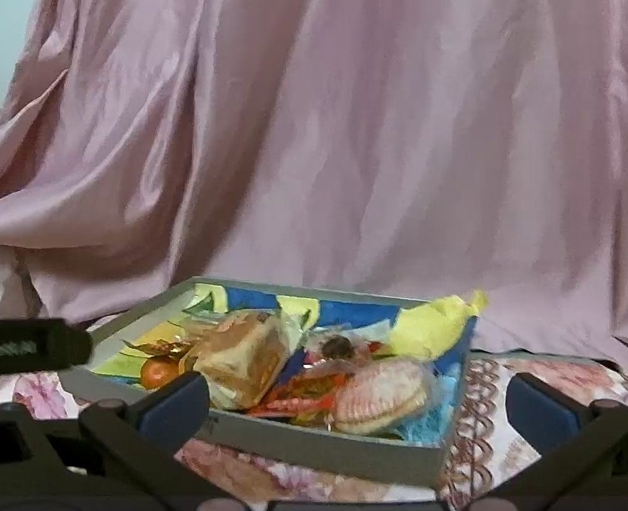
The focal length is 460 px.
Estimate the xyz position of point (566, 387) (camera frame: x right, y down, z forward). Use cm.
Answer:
(21.7, 11.4, 34.6)

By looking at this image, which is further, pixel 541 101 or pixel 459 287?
pixel 459 287

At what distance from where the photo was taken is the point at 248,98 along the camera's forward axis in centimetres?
57.3

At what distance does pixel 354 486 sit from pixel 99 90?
585mm

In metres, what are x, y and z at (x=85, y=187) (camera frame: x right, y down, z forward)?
(-0.263, -0.078, 0.482)

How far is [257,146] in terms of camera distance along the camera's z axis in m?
0.638

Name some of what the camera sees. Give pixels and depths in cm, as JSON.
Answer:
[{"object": "wrapped sandwich cake", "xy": [241, 359], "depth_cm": 33.7}, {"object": "round pink wafer", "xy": [382, 397], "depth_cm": 29.6}, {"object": "red packet", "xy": [306, 392], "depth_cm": 33.4}, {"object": "shallow grey tray", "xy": [326, 447], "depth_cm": 27.8}]

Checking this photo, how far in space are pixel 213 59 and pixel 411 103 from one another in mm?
239

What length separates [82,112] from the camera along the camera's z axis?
577 millimetres

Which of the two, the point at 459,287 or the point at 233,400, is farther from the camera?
the point at 459,287

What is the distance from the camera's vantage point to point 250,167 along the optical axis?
644 millimetres

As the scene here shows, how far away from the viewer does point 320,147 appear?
609 mm

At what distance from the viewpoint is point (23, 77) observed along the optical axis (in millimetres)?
509

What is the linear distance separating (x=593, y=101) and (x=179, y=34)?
558mm

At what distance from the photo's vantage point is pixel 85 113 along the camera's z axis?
1.895 feet

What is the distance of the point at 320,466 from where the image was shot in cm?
29.0

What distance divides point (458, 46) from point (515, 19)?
0.079 m

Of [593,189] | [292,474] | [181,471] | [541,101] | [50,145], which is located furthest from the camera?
[50,145]
